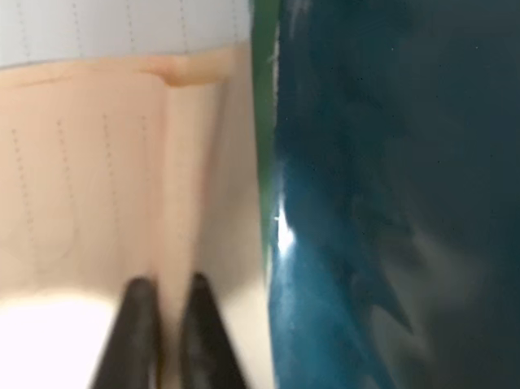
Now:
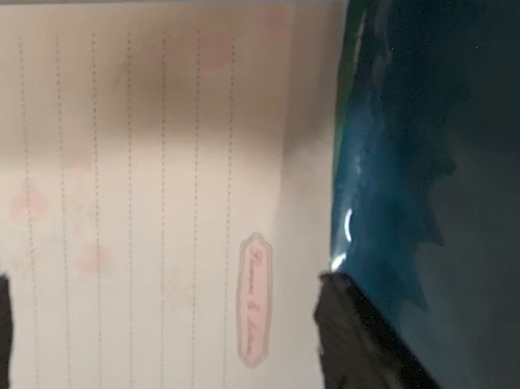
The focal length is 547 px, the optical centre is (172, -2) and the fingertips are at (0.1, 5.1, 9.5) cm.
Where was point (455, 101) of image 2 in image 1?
[395, 134]
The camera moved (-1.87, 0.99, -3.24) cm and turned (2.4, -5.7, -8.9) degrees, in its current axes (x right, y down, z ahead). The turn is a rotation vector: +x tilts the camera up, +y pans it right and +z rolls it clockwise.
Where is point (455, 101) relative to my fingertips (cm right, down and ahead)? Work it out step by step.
In image 1: (395, 134)
Lens distortion: small
Without the rotation = (395, 134) rotated by (-2.4, 5.7, 8.9) degrees = (437, 205)
Shift in y = 205 - 101 = 104 px
Pixels from centre = 205 - (-2) = 207 px
Depth = (focal length * move down - pixels from centre * move ahead) / shift = (547 * 0.99 - 207 * (-3.24)) / 104 = (541.53 - (-670.68)) / 104 = 1212.21 / 104 = 11.7 cm
Right of the camera ~ 6.1 cm
Down from the camera ~ 2.0 cm
Offset = (right, down, depth) - fingertips = (6.1, 2.0, 11.7) - (0.1, 5.1, 9.5) = (6.0, -3.1, 2.2) cm
Between the fingers? no
